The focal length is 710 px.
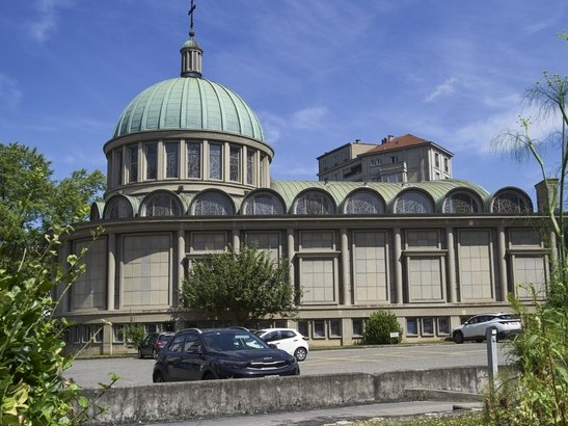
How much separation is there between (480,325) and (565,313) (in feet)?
124

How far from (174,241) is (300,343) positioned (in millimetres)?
17380

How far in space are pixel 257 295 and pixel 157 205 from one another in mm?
10872

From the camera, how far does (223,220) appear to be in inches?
1876

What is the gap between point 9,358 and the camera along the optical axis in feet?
10.2

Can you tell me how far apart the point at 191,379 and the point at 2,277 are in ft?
42.7

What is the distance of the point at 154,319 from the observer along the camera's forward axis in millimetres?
46305

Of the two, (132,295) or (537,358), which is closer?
(537,358)

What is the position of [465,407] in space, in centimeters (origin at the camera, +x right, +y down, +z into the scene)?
(304, 325, 1178)

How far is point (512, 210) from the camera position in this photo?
4927 cm

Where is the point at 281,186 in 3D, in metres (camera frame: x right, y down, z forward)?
(-0.16, -2.13, 57.19)

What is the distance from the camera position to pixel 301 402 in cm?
1336

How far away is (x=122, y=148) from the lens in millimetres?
56148

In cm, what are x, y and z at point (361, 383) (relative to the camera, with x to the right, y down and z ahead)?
(156, 342, 1421)

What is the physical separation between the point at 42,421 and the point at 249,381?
10.1 meters

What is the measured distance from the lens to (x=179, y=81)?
198ft

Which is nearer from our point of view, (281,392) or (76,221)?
(76,221)

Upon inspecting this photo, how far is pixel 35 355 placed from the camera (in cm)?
319

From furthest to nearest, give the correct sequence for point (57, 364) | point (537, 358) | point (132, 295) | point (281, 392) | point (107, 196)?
point (107, 196), point (132, 295), point (281, 392), point (537, 358), point (57, 364)

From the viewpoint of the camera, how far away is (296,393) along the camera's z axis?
13.4 meters

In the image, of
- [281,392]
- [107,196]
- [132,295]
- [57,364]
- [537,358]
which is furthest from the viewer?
[107,196]

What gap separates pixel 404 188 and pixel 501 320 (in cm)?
1396

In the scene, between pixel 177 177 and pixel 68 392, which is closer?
pixel 68 392
